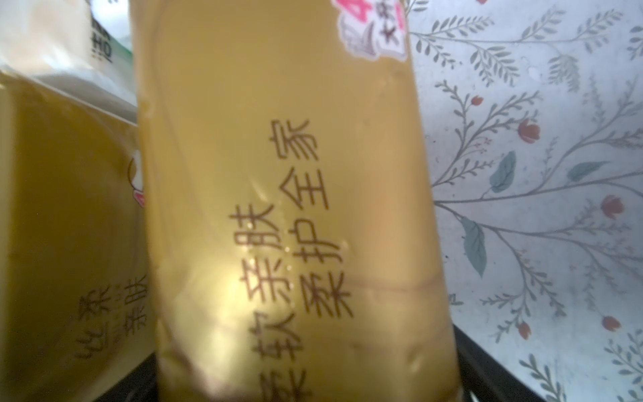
<question>Is the outer gold pack at [77, 319] less than 200 mm away from the gripper tips or not? (Y/N)</question>
<answer>Y.</answer>
